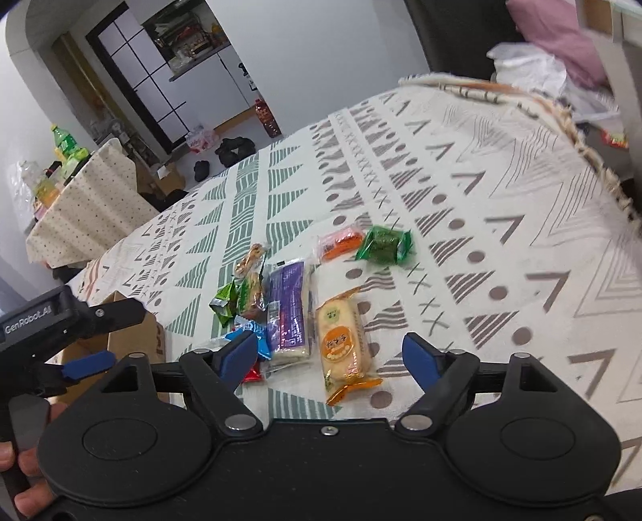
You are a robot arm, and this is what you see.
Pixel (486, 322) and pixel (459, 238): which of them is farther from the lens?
pixel (459, 238)
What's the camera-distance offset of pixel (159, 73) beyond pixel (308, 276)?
about 192.0 centimetres
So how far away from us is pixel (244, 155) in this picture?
about 177.4 centimetres
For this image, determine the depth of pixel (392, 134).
about 43.4 centimetres
